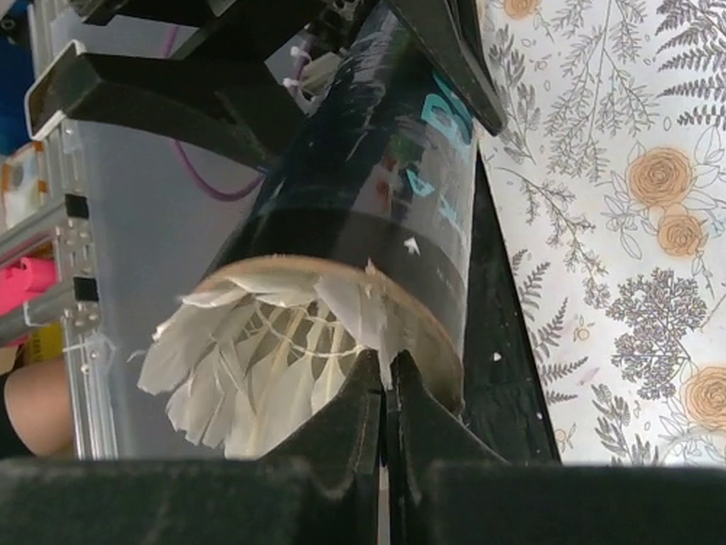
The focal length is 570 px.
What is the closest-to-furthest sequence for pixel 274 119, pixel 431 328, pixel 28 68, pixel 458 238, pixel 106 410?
1. pixel 431 328
2. pixel 458 238
3. pixel 274 119
4. pixel 106 410
5. pixel 28 68

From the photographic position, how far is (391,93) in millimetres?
170

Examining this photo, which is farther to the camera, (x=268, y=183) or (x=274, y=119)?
(x=274, y=119)

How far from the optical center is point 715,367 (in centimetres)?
34.3

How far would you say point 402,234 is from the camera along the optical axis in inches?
4.79

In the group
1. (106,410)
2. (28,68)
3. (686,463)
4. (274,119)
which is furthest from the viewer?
(28,68)

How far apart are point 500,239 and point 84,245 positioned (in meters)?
0.547

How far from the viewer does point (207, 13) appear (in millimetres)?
205

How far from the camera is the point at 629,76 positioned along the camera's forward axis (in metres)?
0.385

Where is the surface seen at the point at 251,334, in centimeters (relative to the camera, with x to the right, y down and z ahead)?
(-2.8, 1.6, 14.7)

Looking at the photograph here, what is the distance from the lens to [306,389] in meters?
0.151

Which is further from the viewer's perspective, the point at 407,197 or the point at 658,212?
the point at 658,212

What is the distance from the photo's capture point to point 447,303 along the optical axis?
12.0 cm

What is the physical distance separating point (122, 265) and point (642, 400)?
579 millimetres

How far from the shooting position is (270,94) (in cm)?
23.7

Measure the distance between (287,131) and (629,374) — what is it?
0.916 ft

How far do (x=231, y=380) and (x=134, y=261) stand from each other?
579mm

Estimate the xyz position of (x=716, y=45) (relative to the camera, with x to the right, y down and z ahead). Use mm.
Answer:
(228, -147, 356)

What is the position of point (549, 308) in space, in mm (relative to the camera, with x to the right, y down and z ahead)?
(134, 26, 403)

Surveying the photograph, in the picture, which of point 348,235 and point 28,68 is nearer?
point 348,235

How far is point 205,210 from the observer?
614mm

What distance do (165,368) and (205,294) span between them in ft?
0.099
